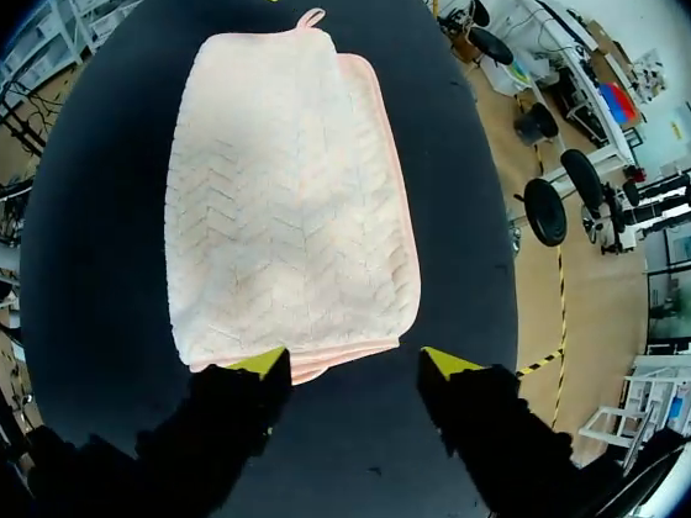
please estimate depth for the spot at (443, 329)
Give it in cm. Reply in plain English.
Measured from the camera, the spot at (443, 329) is 24.2 cm away.

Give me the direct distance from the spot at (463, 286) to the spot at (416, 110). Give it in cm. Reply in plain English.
The spot at (463, 286) and the spot at (416, 110) are 21.7 cm apart.

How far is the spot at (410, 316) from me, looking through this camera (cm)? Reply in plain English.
The spot at (410, 316) lies at roughly 22.7 cm from the camera.

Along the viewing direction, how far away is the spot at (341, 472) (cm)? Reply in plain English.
The spot at (341, 472) appears at a camera distance of 20.0 cm.

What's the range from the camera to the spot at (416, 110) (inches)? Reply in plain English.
From the lens, the spot at (416, 110) is about 10.8 in away.

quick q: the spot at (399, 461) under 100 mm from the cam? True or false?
False

